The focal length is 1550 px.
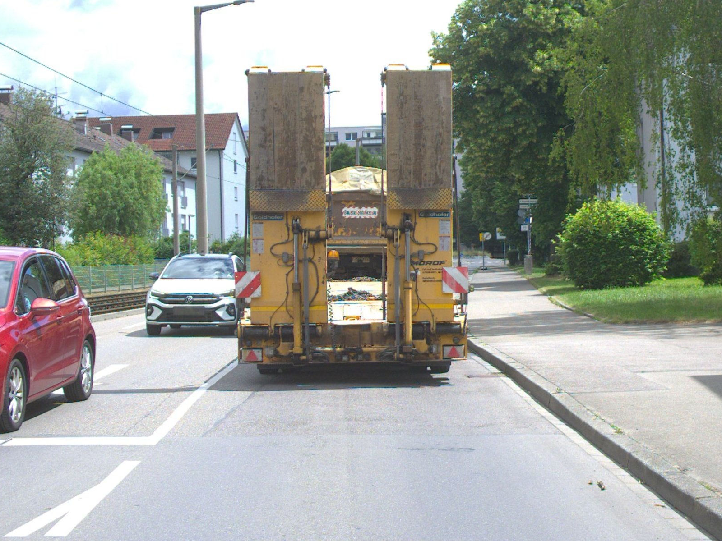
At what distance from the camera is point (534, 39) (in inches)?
2593

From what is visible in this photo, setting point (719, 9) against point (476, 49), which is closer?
point (719, 9)

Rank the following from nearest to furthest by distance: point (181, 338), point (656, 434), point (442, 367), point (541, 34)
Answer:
point (656, 434), point (442, 367), point (181, 338), point (541, 34)

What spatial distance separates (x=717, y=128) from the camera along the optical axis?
29.0 m

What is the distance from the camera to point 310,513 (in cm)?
919

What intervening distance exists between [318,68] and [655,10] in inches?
510

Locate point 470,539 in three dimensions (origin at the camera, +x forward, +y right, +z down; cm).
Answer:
(845, 60, 146)

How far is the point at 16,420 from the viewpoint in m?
13.2

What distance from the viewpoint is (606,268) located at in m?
45.1

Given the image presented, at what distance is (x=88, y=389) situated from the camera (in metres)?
15.2

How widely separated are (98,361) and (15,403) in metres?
2.52

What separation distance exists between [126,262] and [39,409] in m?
61.6

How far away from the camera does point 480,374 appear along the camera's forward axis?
19.7 metres

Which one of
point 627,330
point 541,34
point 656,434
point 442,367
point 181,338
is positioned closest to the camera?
point 656,434

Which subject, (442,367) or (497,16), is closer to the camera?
(442,367)

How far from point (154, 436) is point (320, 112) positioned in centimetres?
448

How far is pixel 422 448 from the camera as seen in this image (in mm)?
12352

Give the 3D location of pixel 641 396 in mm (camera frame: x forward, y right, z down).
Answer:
(14973, 2715, 1215)

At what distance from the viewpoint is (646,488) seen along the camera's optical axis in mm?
10449

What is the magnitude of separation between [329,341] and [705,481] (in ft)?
22.7

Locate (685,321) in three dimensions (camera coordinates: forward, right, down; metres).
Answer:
(27.59, 5.81, 0.91)

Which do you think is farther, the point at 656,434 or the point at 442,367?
the point at 442,367

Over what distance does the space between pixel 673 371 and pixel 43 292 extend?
24.7 feet
